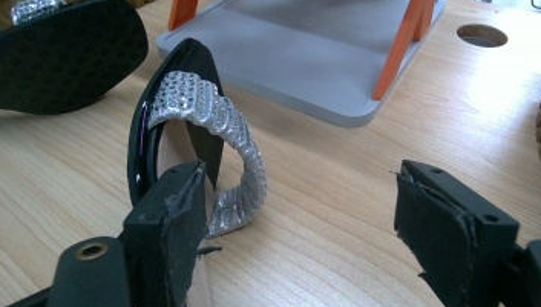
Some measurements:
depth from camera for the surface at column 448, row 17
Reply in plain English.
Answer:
Approximately 38.6 centimeters.
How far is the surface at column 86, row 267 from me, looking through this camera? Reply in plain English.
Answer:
Around 6.0 centimeters.
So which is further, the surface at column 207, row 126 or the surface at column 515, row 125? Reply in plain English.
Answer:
The surface at column 515, row 125.
